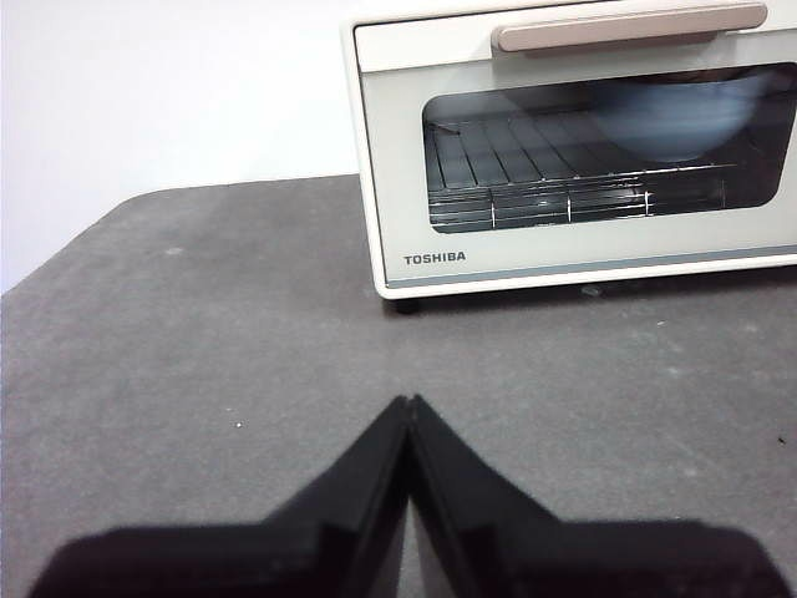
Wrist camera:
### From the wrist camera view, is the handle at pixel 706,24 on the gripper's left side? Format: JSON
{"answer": false}

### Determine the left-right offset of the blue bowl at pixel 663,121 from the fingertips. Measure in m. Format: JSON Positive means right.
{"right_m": 0.151}

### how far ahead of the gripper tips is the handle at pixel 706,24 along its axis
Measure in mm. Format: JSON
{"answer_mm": 212}

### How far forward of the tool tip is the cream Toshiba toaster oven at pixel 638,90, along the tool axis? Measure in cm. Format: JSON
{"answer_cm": 24.6}

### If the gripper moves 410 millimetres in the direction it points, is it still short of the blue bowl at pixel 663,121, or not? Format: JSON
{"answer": false}

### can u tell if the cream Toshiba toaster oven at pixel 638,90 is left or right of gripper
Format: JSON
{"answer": "right"}

